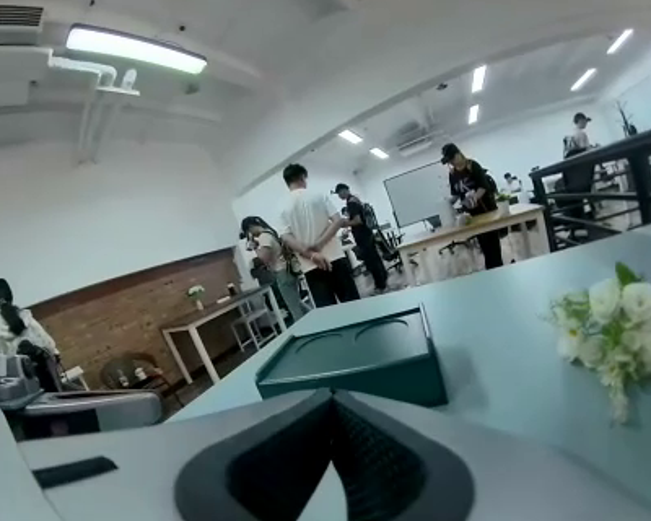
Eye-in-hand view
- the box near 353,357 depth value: 0.29 meters
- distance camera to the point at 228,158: 3.37 meters
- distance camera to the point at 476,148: 4.84 meters
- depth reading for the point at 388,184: 4.09 meters
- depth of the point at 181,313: 2.69 meters
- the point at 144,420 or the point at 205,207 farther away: The point at 205,207
